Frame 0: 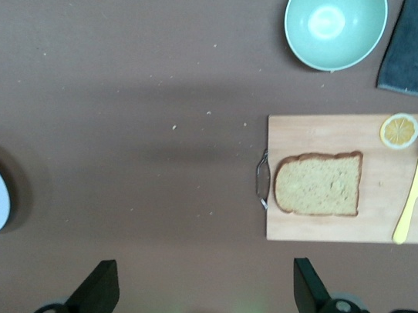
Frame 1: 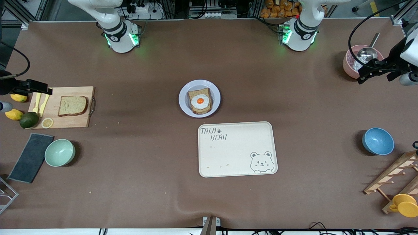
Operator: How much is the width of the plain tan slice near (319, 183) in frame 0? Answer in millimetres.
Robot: ~141 millimetres
